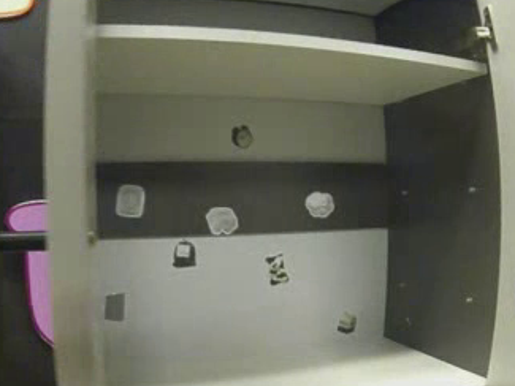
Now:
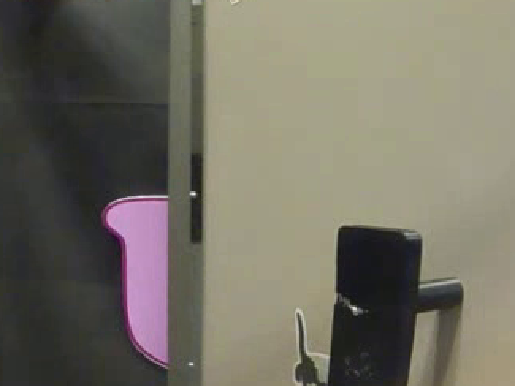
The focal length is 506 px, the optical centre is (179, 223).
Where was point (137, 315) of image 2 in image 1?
[39, 309]
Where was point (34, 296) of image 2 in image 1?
out of view
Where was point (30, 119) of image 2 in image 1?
out of view
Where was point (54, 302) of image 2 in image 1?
out of view
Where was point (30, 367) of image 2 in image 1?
out of view
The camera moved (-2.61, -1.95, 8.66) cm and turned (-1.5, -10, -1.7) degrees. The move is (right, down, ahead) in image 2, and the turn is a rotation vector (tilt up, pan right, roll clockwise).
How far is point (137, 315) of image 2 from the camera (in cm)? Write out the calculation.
Same point in image 1: (39, 309)
Lens distortion: too large to triangulate
Depth: about 68.1 cm
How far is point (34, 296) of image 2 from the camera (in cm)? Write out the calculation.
Same point in image 1: out of view, so can't triangulate
Depth: about 66.5 cm
